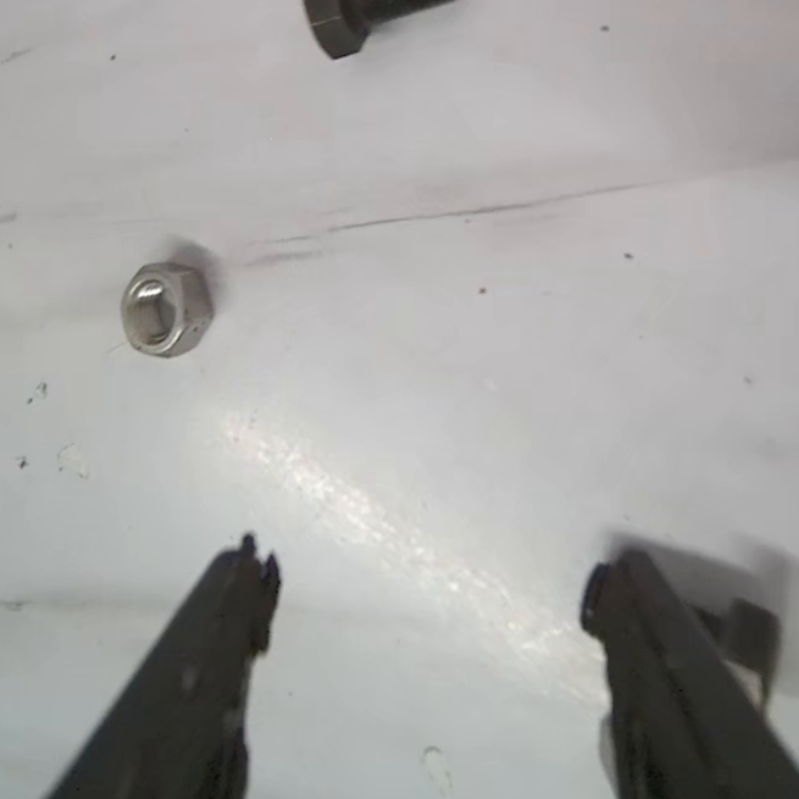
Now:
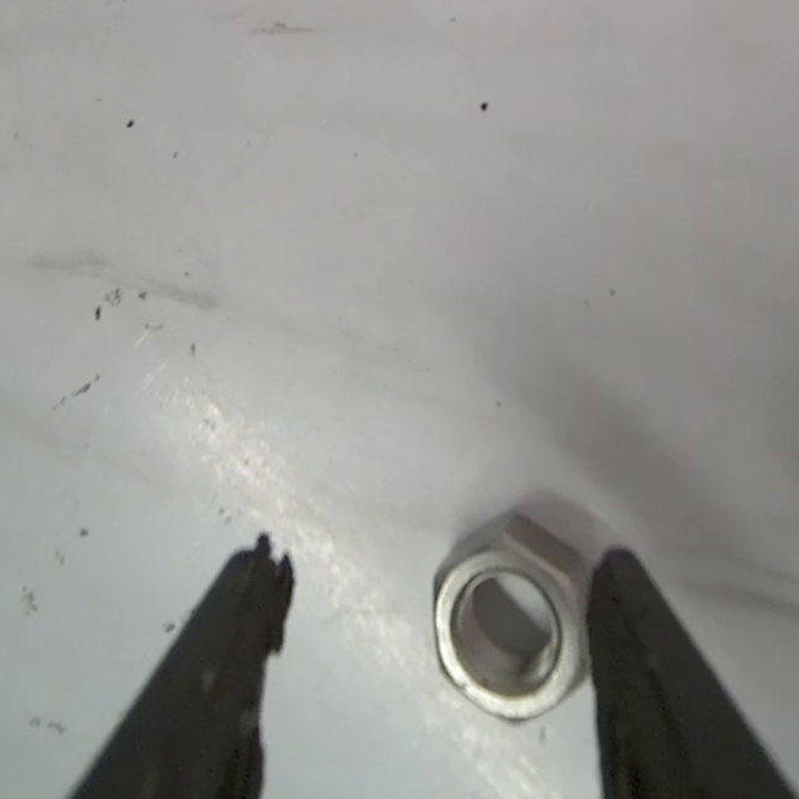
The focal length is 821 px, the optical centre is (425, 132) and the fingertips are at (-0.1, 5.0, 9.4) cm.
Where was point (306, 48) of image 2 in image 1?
[30, 60]
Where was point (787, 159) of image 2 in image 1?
[240, 28]
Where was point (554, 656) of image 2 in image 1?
[173, 312]
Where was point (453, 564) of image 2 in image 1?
[127, 291]
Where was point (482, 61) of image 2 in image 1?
[109, 33]
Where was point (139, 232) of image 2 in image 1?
out of view
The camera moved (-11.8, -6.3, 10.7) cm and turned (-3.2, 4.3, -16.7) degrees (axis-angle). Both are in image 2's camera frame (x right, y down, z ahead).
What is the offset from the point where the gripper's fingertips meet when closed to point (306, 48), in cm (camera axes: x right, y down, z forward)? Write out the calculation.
Same point in image 1: (30, 60)
Lens distortion: small
Corrected for the turn = (30, 60) rotated by (3.2, -4.3, 16.7) degrees = (-6, -115)
Parallax in x = -6 - 306 = -312 px
Pixels from centre = -6 - 425 = -431 px
Depth = (focal length · move right - pixels from centre · move ahead) / parallax = (821 · (-11.8) - (-431) · 10.7) / (-312) = (-9687.8 - (-4611.7)) / (-312) = -5076.1 / (-312) = 16.3 cm
Right of the camera = (x - centre x) · depth / focal length = (306 - 425) · 16.3 / 821 = -2.4 cm
Down from the camera = (y - centre y) · depth / focal length = (48 - 132) · 16.3 / 821 = -1.7 cm
From the fingertips = (right, down, depth) - fingertips = (-2.4, -1.7, 16.3) - (-0.1, 5.0, 9.4) = (-2.3, -6.7, 6.9) cm
Between the fingers? no
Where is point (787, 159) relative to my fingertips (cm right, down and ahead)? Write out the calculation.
Same point in image 1: (240, 28)
Lens distortion: small
Corrected for the turn = (240, 28) rotated by (3.2, -4.3, 16.7) degrees = (218, -80)
Parallax in x = 218 - 787 = -569 px
Pixels from centre = 218 - 425 = -207 px
Depth = (focal length · move right - pixels from centre · move ahead) / parallax = (821 · (-11.8) - (-207) · 10.7) / (-569) = (-9687.8 - (-2214.9)) / (-569) = -7472.9 / (-569) = 13.1 cm
Right of the camera = (x - centre x) · depth / focal length = (787 - 425) · 13.1 / 821 = 5.8 cm
Down from the camera = (y - centre y) · depth / focal length = (159 - 132) · 13.1 / 821 = 0.4 cm
From the fingertips = (right, down, depth) - fingertips = (5.8, 0.4, 13.1) - (-0.1, 5.0, 9.4) = (5.9, -4.6, 3.7) cm
Between the fingers? no
